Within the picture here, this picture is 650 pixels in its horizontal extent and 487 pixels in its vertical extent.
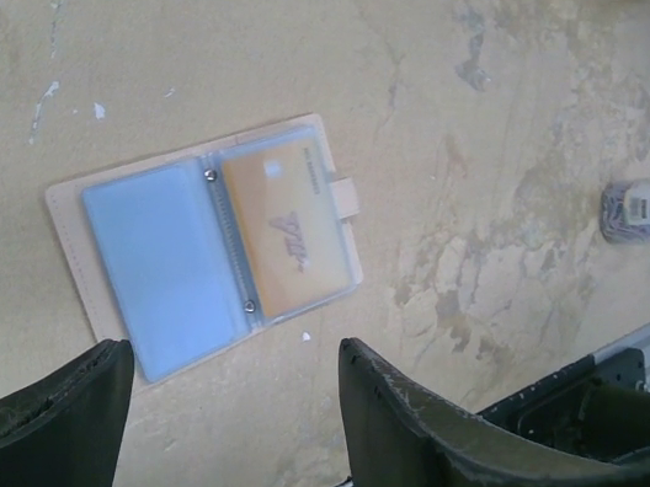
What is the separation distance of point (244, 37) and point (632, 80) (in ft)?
1.386

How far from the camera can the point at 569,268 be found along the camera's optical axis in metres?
0.477

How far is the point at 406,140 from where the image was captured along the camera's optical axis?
1.166ft

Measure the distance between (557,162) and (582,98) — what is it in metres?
0.069

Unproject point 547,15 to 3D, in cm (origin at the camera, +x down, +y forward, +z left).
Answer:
(-18.3, 45.2, -17.6)

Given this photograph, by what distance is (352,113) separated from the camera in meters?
0.326

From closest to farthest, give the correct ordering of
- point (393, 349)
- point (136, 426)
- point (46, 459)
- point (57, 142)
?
point (46, 459) → point (57, 142) → point (136, 426) → point (393, 349)

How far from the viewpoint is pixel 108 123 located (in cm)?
23.6

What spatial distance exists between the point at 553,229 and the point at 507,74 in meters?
0.132

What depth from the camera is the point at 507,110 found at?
1.379ft

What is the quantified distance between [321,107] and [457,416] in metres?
0.246

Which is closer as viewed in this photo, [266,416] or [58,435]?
[58,435]

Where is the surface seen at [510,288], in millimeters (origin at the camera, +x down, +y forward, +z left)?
(35, 425, -141)

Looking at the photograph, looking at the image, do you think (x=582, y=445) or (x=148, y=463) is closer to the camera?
(x=148, y=463)

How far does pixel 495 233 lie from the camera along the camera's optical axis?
413 mm

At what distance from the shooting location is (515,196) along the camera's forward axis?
1.403ft

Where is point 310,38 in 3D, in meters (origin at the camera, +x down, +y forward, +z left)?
(-0.117, 0.307, 0.009)

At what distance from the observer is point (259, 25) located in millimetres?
286

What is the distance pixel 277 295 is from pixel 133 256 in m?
0.079

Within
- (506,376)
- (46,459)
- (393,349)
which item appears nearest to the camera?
(46,459)

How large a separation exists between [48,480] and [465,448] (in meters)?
0.066

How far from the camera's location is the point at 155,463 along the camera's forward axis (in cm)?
25.0

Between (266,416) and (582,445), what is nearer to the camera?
(266,416)
